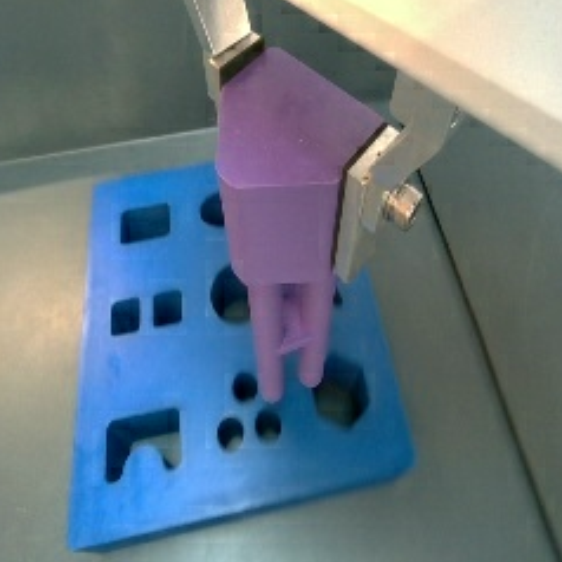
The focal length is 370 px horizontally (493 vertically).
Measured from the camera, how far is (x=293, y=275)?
151mm

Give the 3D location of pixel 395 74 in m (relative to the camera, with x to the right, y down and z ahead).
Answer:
(0.135, -0.183, 0.433)

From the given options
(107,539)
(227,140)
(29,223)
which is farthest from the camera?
(29,223)

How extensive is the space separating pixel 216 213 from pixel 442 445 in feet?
0.80

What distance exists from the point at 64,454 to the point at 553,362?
38.6 centimetres

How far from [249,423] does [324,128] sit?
17.0 centimetres

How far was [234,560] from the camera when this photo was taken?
0.26m

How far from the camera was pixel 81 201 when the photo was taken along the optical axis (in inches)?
15.21

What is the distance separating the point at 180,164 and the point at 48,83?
0.463 feet

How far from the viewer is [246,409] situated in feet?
0.84

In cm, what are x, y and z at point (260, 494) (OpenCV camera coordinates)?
(-1.3, 10.3, 23.6)

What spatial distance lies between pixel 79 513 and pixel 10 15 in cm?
32.6

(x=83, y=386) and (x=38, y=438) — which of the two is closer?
(x=83, y=386)

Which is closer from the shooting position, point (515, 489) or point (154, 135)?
point (515, 489)

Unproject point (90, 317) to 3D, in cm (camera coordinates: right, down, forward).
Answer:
(-14.7, 2.1, 28.1)

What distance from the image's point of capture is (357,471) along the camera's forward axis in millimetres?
243

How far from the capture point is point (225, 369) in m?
0.27

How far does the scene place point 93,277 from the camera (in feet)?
0.96

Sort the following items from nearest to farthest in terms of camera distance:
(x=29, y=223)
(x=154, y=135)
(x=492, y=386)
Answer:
(x=492, y=386), (x=29, y=223), (x=154, y=135)

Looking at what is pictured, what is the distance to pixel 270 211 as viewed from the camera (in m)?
0.13

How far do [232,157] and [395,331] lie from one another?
247mm

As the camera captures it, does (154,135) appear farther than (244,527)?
Yes

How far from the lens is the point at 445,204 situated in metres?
0.37
